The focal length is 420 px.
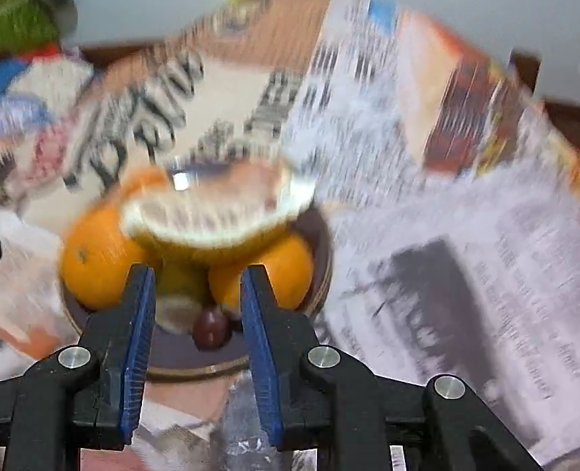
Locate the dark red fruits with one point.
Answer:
(209, 326)

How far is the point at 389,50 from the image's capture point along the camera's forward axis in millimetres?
528

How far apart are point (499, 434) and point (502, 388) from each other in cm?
21.0

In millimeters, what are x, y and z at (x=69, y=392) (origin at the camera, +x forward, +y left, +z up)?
(66, 38, -30)

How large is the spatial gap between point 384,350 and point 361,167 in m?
0.175

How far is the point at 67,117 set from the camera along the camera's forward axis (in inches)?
15.82

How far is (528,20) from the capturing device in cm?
120.7

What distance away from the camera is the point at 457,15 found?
4.138 feet

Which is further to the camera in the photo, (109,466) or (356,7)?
(356,7)

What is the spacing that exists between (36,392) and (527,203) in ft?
1.261

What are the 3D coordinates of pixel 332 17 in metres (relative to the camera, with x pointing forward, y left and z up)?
(0.559, -0.076, 0.314)

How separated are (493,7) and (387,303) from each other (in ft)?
4.660

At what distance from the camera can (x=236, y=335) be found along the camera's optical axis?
10.03 inches

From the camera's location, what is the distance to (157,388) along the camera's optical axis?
230 mm

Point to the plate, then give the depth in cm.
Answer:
[321,272], 27.1 cm

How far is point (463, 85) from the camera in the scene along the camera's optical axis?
48.3 cm

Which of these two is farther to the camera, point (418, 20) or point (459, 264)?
point (418, 20)

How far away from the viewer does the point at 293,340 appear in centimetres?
9.4

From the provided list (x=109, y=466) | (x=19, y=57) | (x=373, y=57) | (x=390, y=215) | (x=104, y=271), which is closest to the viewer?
(x=109, y=466)
